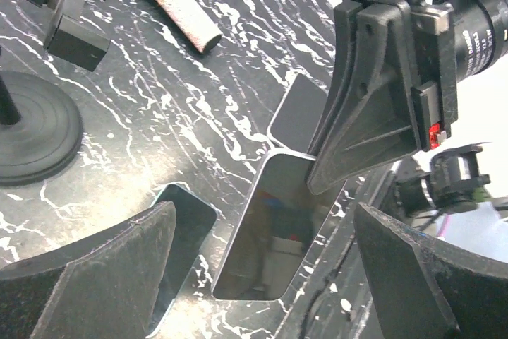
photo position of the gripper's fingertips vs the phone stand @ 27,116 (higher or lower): lower
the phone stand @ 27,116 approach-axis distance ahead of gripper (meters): 0.137
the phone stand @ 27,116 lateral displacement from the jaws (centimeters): 22.2 to the left
